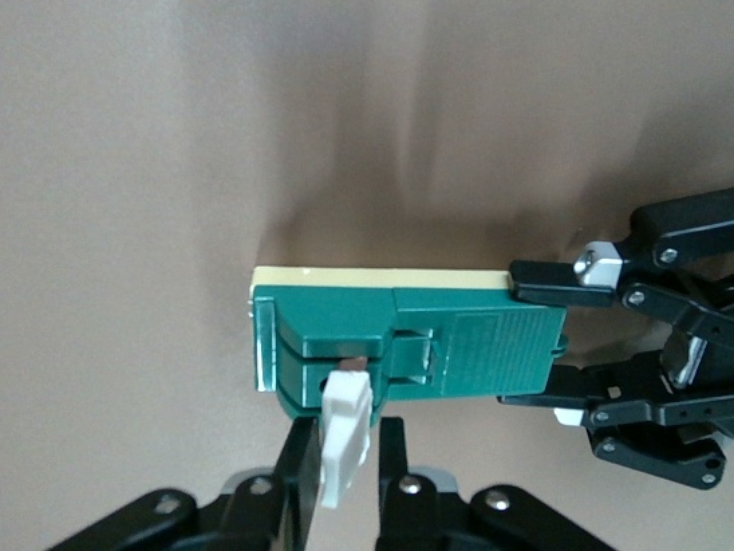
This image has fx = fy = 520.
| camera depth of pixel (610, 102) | 180 millimetres |
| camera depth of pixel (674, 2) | 165 millimetres |
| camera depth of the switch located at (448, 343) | 191 millimetres |
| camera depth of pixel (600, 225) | 204 millimetres |
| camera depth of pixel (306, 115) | 175 millimetres |
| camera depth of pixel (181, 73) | 165 millimetres |
